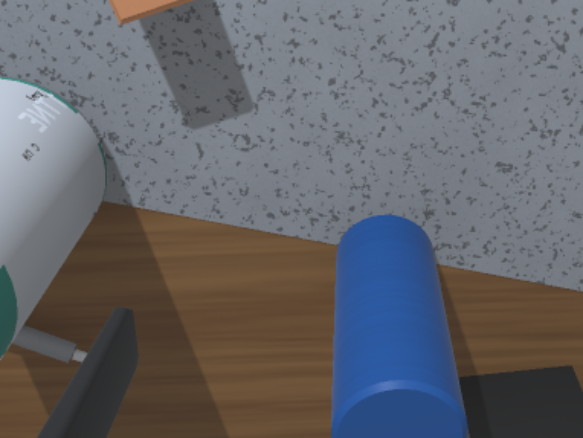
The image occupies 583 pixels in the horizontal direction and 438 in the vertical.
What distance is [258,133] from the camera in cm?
22.0

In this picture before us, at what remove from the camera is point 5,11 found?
208mm

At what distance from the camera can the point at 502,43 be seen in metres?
0.201

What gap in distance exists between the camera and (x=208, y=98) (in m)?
0.216

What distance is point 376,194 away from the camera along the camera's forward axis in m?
0.227

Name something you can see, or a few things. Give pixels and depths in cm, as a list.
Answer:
- plug (48, 345): 25.6 cm
- cylinder (392, 356): 16.9 cm

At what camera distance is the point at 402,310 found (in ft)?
0.606

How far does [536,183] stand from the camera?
8.70 inches

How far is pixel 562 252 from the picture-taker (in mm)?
232
